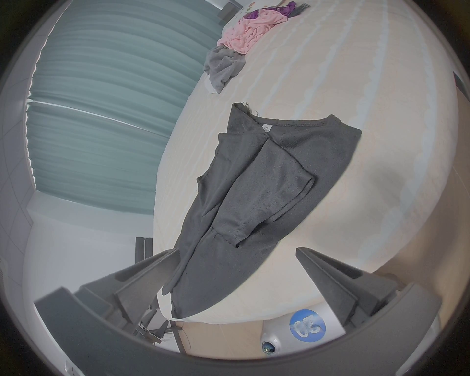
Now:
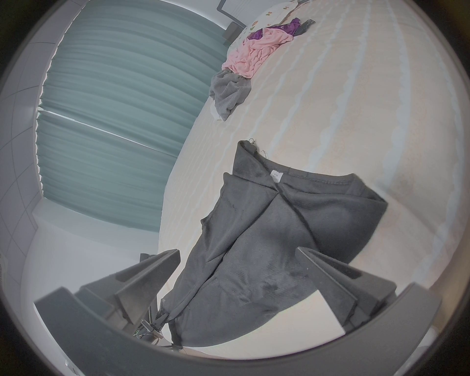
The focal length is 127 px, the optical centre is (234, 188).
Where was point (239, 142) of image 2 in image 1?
[234, 104]
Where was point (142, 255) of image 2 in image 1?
[137, 238]
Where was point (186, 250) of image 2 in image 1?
[182, 216]
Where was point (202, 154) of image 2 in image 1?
[197, 127]
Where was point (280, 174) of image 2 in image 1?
[270, 126]
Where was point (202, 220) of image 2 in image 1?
[198, 179]
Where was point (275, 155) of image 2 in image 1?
[266, 112]
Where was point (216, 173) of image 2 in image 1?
[211, 140]
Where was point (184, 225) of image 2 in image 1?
[180, 194]
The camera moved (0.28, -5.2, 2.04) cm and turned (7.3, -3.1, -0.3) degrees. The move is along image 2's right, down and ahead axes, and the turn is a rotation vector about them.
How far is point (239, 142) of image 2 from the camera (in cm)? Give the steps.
Match in image 1: (234, 104)
Lens distortion: too large to triangulate
Depth by eye ≈ 21.9 cm
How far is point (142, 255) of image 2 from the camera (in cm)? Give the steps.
Match in image 1: (137, 238)
Lens distortion: too large to triangulate
Depth by eye ≈ 174.1 cm
